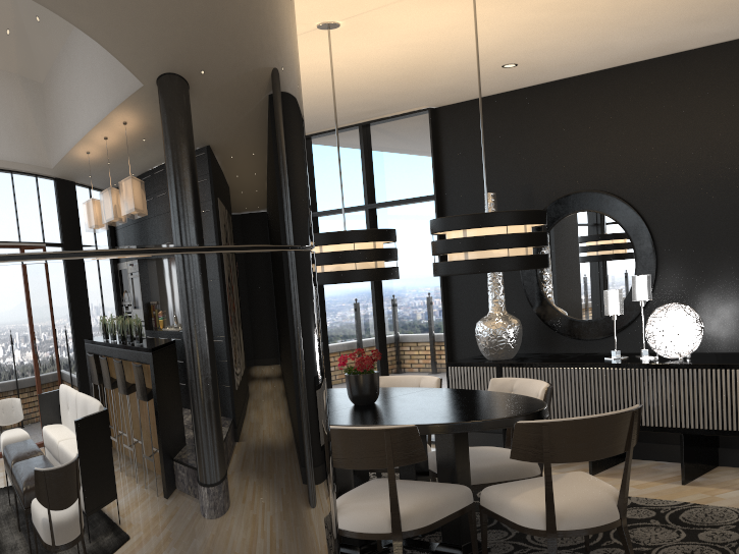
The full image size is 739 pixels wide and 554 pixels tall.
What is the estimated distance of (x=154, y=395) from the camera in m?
1.00

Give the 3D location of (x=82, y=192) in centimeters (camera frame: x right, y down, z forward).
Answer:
(-30, -9, 96)

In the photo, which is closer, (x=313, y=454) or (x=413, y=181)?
(x=313, y=454)

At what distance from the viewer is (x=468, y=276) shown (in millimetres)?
7219

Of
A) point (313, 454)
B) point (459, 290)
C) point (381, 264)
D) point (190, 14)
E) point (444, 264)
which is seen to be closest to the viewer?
point (190, 14)

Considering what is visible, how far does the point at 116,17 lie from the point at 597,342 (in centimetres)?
587

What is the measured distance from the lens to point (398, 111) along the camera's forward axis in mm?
7412

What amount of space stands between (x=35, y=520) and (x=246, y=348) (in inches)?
12.7

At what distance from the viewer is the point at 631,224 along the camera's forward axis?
627cm

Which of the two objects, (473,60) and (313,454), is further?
(473,60)

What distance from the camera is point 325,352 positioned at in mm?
8281

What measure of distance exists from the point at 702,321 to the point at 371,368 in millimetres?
2314

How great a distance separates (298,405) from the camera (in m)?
1.20

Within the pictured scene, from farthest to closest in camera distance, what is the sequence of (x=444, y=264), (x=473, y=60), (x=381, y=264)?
1. (x=473, y=60)
2. (x=381, y=264)
3. (x=444, y=264)

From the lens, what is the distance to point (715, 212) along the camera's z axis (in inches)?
233

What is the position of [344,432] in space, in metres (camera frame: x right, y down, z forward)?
(-0.11, 0.67, 3.83)

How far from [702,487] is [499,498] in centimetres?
209

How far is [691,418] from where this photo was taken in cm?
543

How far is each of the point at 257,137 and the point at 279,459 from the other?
16.2 inches

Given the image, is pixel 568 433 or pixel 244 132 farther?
pixel 568 433

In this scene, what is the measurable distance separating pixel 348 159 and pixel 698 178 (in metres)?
3.10

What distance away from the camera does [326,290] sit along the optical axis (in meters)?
8.23

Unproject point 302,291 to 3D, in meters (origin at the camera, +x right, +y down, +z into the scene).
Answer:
(-0.09, 0.02, 1.25)
